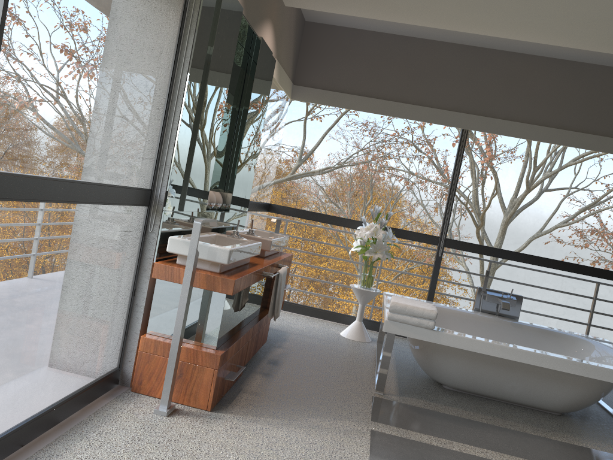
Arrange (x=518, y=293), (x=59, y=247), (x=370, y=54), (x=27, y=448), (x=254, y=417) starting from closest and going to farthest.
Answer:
(x=27, y=448) < (x=254, y=417) < (x=370, y=54) < (x=518, y=293) < (x=59, y=247)

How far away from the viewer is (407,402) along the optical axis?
11.6ft

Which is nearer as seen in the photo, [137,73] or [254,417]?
[254,417]

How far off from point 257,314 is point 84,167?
2.75 meters

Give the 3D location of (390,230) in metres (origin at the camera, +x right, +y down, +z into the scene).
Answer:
(0.79, 0.06, 4.98)

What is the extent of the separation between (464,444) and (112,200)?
2.31 meters

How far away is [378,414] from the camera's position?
10.5 feet

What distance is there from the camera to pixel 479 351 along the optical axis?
11.4 ft

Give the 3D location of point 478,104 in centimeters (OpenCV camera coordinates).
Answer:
(170, -119, 526)

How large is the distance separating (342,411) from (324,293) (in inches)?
2110

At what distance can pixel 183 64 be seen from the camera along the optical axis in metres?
2.81

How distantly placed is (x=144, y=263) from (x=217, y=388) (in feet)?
2.54

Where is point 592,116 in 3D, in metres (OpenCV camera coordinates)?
(2.75, -1.04, 5.11)

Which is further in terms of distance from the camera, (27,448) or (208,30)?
(208,30)

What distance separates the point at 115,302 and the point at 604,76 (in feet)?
16.7

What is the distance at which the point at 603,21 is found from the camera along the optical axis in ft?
12.0

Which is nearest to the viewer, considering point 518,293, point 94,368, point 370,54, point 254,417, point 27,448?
point 27,448

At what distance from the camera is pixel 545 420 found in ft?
12.1

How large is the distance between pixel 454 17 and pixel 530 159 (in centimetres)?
1367

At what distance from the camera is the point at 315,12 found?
204 inches

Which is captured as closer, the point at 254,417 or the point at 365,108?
the point at 254,417

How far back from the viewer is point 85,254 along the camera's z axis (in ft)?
16.4

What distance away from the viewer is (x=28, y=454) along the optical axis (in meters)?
2.07
